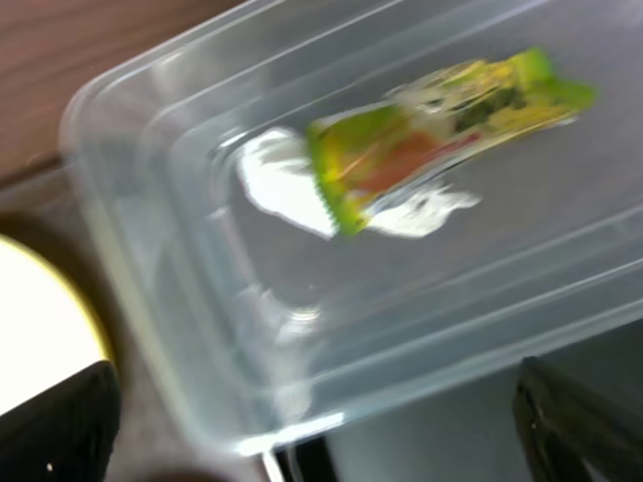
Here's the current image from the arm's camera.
Q: To grab the snack wrapper near (385, 146), do I steer left or right? Tell me briefly.
A: Right, I think.
Q: Please estimate how far the snack wrapper near (385, 146) lies ahead of the gripper tips along its pointing axis. (Unit: centimeters) Tell me briefly.
A: Around 12.2 centimetres forward.
Q: I want to point straight at the snack wrapper near (385, 146). In my camera view, up or down? Tell me briefly.
A: Up, in the camera frame.
